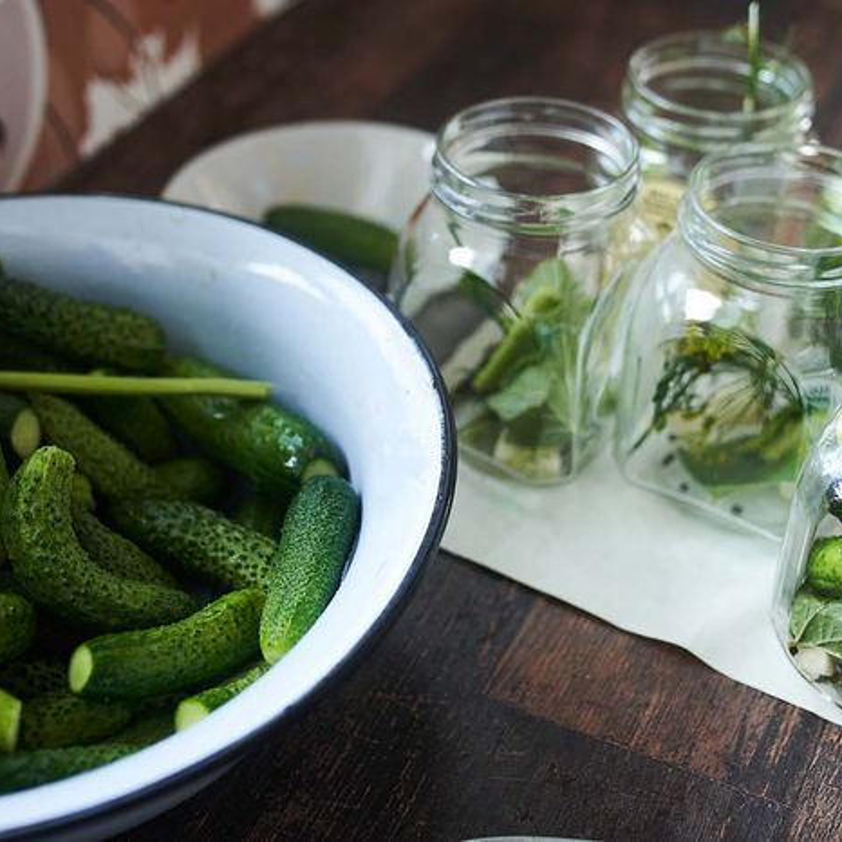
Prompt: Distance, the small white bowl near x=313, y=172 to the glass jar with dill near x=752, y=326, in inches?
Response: About 11.2 inches apart.

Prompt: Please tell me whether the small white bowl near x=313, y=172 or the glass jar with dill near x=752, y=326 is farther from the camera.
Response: Probably the small white bowl.

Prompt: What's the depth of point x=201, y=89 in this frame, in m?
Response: Around 1.116 meters.

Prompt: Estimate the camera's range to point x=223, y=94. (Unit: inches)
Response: 43.7 inches, roughly.

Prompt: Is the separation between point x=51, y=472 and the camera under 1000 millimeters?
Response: yes

